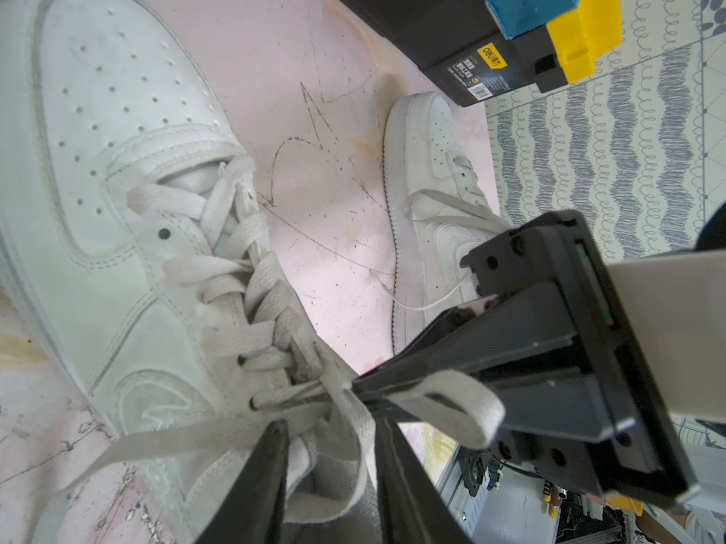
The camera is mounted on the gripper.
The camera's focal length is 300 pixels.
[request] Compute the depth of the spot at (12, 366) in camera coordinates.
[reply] 0.114 m
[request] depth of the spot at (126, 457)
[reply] 0.099 m
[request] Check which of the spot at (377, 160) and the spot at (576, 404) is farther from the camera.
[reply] The spot at (377, 160)
